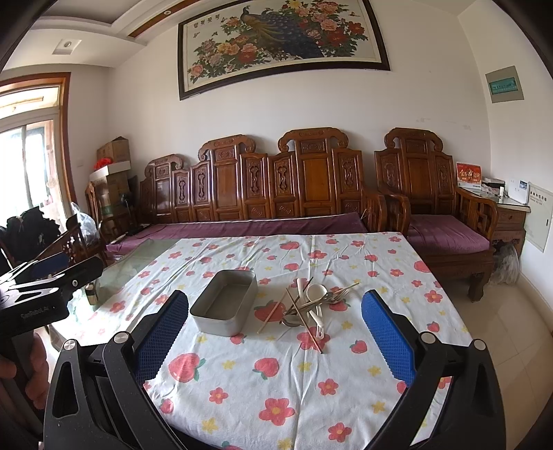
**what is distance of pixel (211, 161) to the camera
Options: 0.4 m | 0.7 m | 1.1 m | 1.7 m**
1.7 m

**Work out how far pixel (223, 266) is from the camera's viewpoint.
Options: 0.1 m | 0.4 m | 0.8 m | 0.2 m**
0.8 m

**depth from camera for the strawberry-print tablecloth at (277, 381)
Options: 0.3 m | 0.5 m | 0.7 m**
0.3 m

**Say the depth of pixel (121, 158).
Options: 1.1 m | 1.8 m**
1.8 m

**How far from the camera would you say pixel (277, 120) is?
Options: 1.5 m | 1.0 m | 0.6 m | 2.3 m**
1.5 m

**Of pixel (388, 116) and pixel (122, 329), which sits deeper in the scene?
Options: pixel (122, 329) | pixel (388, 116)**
pixel (388, 116)

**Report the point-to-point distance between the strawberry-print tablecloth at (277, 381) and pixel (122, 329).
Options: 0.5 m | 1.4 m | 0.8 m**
0.5 m

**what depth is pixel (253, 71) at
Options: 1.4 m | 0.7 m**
1.4 m

